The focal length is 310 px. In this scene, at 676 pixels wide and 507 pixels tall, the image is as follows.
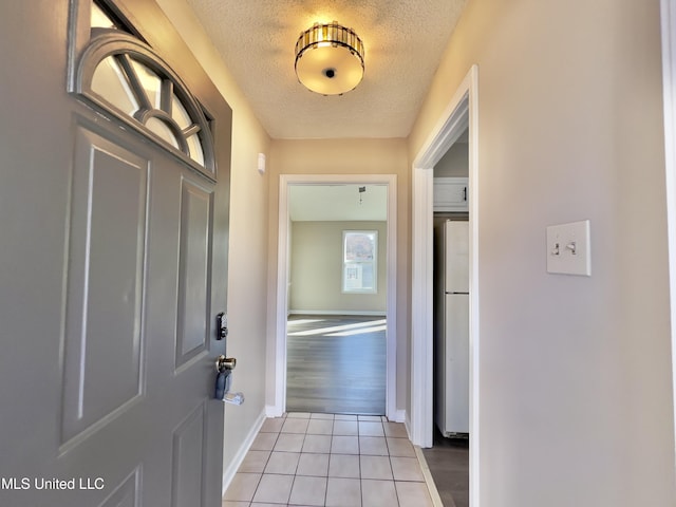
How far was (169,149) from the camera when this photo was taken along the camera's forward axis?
789 millimetres

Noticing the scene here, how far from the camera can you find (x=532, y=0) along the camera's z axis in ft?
2.72

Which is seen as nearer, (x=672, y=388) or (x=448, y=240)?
(x=672, y=388)

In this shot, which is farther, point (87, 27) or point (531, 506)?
point (531, 506)

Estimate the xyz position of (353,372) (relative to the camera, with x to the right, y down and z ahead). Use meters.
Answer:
(0.18, 1.43, 3.70)

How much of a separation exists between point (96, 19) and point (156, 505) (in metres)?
1.09

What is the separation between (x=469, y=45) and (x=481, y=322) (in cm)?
112

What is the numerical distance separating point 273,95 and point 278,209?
0.94m

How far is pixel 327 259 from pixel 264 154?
5115 mm

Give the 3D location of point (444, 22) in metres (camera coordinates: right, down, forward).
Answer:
(0.48, -1.05, 1.40)

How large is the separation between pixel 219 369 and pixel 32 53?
0.94m

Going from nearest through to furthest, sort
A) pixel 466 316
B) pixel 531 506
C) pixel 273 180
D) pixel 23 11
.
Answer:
pixel 23 11
pixel 531 506
pixel 466 316
pixel 273 180

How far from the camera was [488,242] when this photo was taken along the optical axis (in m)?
1.09

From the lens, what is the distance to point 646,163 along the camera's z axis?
51 centimetres

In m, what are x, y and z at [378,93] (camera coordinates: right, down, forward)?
(0.26, -1.04, 2.00)

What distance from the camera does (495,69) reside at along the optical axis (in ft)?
3.41

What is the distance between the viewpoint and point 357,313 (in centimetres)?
746

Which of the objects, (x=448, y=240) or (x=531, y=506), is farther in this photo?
(x=448, y=240)

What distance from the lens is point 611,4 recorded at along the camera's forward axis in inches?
22.8

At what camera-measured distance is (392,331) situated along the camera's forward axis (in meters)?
2.60

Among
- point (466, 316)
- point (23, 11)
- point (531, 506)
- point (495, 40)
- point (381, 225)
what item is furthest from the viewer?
point (381, 225)

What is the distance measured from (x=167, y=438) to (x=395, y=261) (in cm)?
208

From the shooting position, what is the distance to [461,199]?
2572mm
